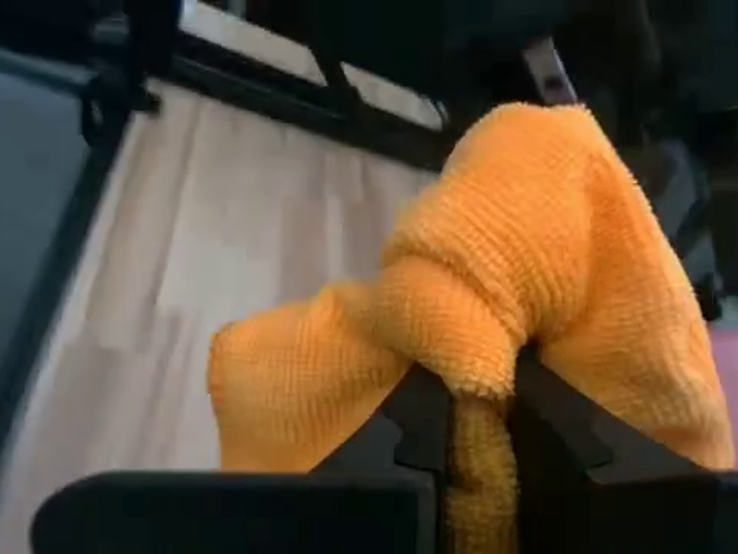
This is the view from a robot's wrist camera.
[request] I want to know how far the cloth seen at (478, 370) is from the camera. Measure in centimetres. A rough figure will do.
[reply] 8 cm
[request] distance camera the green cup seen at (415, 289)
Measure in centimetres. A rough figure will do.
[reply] Green cup not visible
